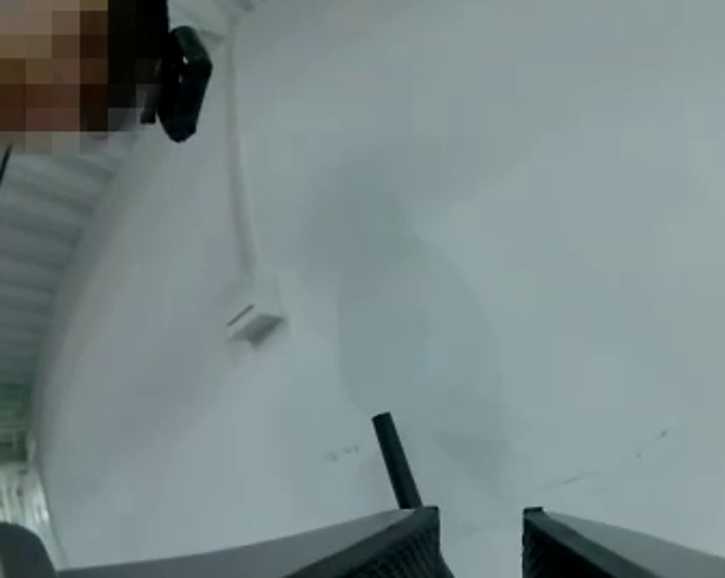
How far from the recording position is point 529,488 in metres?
0.271

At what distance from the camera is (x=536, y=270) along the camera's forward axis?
1.074 feet

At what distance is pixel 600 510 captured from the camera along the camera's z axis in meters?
0.222

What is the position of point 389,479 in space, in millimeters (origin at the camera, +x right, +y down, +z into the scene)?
(20, 224, 350)

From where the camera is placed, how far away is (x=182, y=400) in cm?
65.3

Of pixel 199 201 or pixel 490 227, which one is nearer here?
pixel 490 227

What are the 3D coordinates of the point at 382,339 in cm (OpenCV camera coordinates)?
(2.4, 6.4, 41.6)

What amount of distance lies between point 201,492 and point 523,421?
0.619 metres

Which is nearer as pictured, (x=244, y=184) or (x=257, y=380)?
(x=257, y=380)

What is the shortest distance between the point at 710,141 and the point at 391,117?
0.460 metres

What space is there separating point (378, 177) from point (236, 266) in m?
0.309

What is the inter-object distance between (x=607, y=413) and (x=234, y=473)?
58.4 centimetres

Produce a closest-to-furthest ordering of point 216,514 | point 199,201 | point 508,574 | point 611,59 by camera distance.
1. point 508,574
2. point 611,59
3. point 216,514
4. point 199,201

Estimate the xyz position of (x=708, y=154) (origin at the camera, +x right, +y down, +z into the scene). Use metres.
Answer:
(0.388, -0.190, 0.237)

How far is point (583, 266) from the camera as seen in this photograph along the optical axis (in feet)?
0.977

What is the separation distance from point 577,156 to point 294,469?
1.889 ft

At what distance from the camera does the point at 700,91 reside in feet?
0.837

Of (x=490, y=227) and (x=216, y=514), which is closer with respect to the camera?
(x=490, y=227)

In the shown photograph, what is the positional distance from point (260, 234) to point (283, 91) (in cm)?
35.3

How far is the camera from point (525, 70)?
0.406 meters

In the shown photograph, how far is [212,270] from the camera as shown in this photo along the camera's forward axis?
67.1 cm

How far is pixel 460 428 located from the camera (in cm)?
33.2

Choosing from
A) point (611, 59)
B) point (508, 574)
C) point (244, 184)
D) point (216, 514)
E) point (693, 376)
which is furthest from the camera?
point (244, 184)
